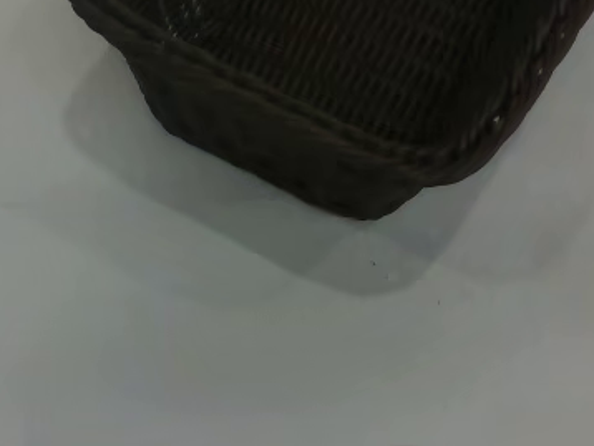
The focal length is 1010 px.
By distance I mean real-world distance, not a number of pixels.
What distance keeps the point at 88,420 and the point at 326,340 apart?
0.368 feet

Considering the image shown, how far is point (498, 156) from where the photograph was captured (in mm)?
518

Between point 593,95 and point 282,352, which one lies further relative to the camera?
point 593,95

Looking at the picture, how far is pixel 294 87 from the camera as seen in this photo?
1.651 ft

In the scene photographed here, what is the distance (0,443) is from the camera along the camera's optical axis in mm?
425

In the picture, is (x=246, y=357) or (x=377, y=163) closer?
(x=377, y=163)

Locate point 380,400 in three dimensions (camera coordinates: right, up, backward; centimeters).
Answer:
(3.7, -7.9, -44.8)

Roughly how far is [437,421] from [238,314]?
0.333 ft

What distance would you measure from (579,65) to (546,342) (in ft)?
0.528

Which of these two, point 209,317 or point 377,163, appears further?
point 209,317

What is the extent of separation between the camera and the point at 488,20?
0.530 metres

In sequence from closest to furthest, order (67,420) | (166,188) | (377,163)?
1. (377,163)
2. (67,420)
3. (166,188)

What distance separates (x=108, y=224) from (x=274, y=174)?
0.084m

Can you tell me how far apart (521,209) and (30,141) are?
0.803 ft

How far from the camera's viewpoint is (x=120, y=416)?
17.11 inches

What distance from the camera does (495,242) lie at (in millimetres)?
495

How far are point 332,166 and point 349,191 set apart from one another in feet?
0.076

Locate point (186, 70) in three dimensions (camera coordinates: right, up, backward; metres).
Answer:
(-0.044, 0.060, -0.405)

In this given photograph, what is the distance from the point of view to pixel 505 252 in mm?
492

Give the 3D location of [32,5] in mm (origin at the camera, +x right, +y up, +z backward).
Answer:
(-142, 117, -551)

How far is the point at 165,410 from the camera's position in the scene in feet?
1.436

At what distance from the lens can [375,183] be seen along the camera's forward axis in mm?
419

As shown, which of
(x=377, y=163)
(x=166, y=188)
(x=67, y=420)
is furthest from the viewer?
(x=166, y=188)
